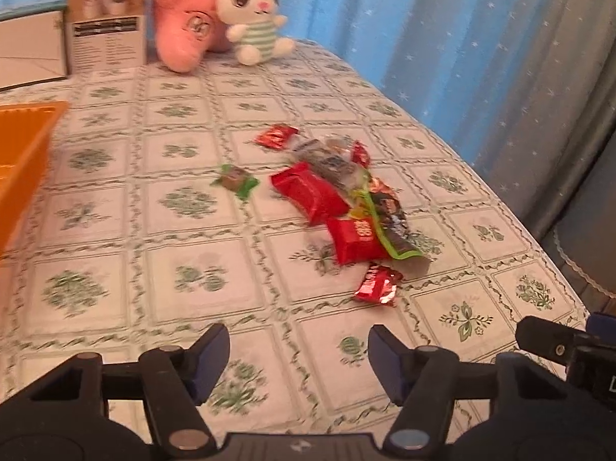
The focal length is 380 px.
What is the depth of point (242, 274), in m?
0.288
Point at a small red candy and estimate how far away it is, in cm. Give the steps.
Location: (308, 190)
Opposite edges: (296, 206), (324, 179)
Apparent size = sqrt((324 - 296)^2 + (206 - 179)^2) = 39 px
Actual size ≈ 3.5 cm
Distance = focal length * actual size / apparent size = 380 * 3.5 / 39 = 34.1 cm
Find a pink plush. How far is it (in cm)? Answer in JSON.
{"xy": [189, 29], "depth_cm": 52.4}
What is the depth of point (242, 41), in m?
0.552
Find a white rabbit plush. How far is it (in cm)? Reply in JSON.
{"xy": [246, 1], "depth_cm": 51.1}
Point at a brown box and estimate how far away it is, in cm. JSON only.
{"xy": [105, 24], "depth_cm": 47.0}
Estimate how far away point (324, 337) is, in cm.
25.9
